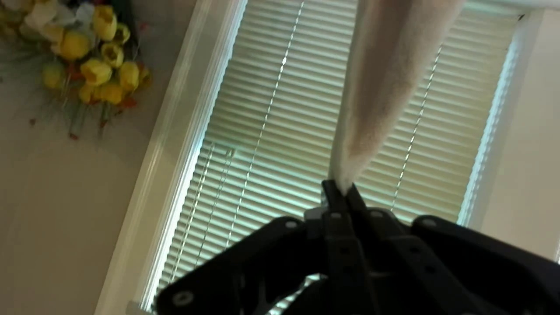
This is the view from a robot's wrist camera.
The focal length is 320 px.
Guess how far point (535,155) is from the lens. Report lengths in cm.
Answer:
59 cm
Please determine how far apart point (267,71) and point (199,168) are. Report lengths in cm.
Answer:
28 cm
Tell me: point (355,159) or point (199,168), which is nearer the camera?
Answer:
point (355,159)
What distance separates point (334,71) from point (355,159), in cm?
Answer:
60 cm
